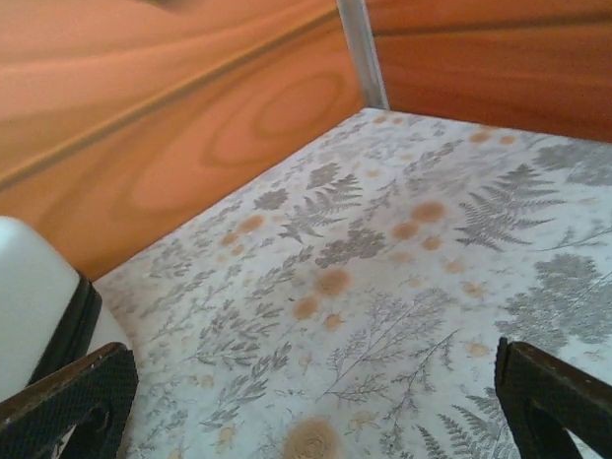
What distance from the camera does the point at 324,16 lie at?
686mm

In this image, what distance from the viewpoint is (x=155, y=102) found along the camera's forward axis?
58.4cm

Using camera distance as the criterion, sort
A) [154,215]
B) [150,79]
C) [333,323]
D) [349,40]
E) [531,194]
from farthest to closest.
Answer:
[349,40], [154,215], [150,79], [531,194], [333,323]

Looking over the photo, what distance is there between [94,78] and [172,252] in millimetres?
266

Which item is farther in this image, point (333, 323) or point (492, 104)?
point (492, 104)

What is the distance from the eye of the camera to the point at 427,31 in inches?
23.90

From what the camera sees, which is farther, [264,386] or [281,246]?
[281,246]

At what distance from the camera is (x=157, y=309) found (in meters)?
0.485

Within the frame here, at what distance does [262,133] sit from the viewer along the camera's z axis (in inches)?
27.71

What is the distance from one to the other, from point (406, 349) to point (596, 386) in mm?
274

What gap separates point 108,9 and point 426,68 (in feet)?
1.601

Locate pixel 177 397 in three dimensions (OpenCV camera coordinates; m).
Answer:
(-0.123, 0.162, 0.368)

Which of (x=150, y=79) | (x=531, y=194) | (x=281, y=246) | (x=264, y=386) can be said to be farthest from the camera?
(x=150, y=79)

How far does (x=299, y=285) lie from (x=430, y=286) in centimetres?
14.3

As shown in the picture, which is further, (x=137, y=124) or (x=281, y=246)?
(x=137, y=124)

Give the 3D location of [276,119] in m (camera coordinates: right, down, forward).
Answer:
(-0.055, -0.202, 0.709)

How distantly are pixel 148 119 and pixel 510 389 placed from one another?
24.13 inches

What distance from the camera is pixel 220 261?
0.522m

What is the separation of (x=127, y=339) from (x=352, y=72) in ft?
2.057

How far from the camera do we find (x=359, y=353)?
340 mm

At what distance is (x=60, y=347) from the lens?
0.957 feet

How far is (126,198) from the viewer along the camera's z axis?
61.3 centimetres

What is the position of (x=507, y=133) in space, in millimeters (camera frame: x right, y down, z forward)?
(280, -134, 530)
